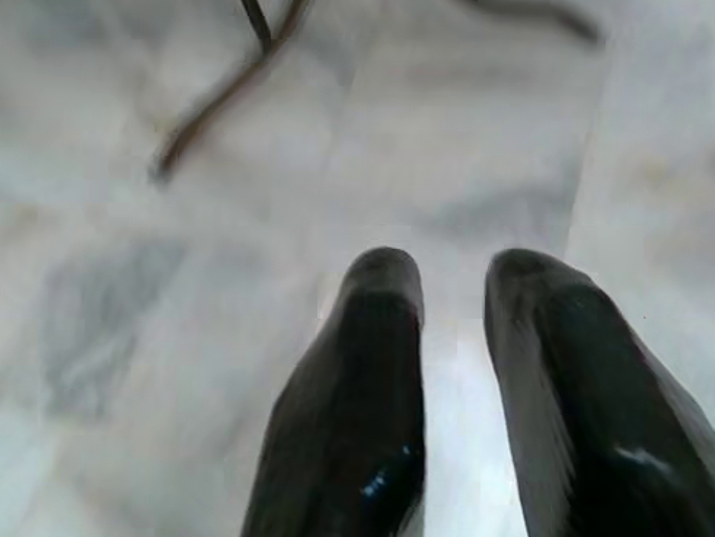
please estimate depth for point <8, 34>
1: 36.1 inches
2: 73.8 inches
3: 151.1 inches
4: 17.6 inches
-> 1
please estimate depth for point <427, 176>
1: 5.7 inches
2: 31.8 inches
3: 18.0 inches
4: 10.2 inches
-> 2
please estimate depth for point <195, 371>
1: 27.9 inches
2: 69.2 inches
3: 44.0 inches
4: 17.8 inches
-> 1
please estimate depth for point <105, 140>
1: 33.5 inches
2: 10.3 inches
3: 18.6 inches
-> 1
